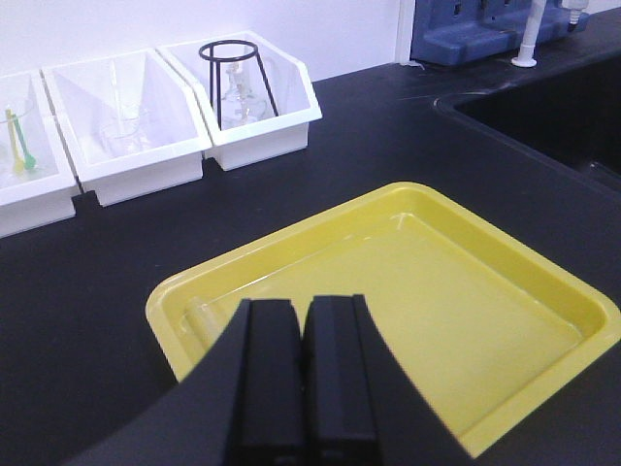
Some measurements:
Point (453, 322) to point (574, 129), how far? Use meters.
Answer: Around 0.781 m
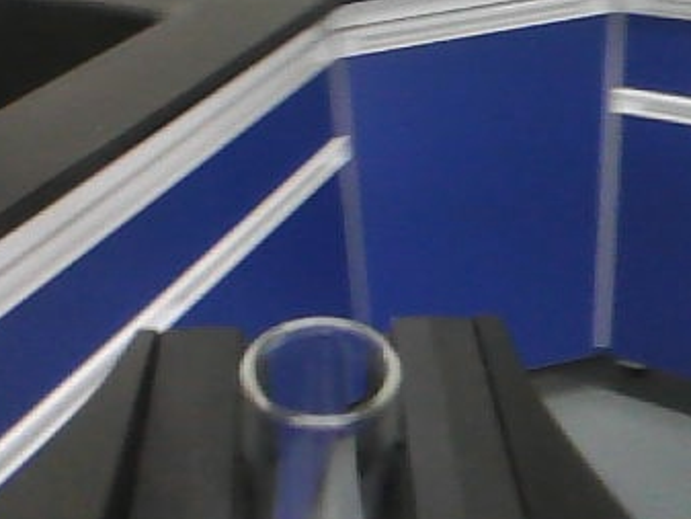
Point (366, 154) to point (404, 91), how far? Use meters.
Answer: Around 0.102 m
